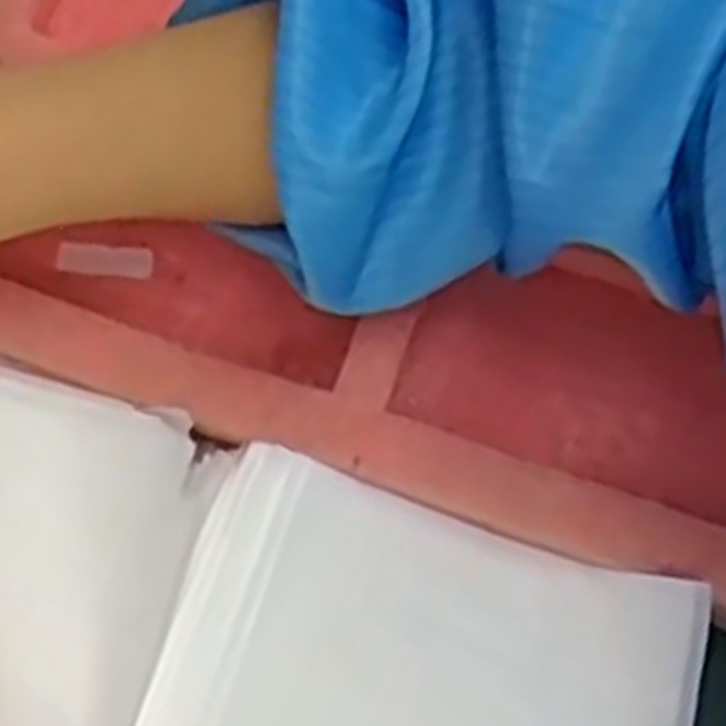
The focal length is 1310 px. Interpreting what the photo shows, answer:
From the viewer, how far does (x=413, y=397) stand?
0.392 m

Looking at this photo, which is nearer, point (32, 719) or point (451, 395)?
point (32, 719)

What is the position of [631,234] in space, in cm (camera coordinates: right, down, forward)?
(6.6, -3.2, 33.1)

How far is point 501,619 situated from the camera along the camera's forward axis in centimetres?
36.3

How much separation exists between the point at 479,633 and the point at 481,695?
0.015 m

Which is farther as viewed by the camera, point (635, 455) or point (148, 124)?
point (635, 455)

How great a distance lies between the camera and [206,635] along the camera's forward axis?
36.5 cm

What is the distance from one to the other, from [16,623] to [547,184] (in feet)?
0.594

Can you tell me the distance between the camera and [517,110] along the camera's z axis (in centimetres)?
33.0

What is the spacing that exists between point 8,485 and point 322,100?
0.136 meters

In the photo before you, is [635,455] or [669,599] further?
[635,455]

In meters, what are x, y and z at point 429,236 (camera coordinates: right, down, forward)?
(0.018, -0.035, 0.360)

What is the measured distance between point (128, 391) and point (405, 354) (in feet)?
0.270

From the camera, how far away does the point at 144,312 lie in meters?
0.403

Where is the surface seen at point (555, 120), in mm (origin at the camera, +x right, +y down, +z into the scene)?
(48, -61, 331)

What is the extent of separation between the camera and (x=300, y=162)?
1.072 ft

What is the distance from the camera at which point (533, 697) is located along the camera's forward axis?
35.9 cm

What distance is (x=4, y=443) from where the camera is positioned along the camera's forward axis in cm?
36.2

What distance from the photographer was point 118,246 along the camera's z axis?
40.9 centimetres

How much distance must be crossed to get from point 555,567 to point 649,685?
3.6 cm

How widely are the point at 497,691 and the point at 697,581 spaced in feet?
0.193
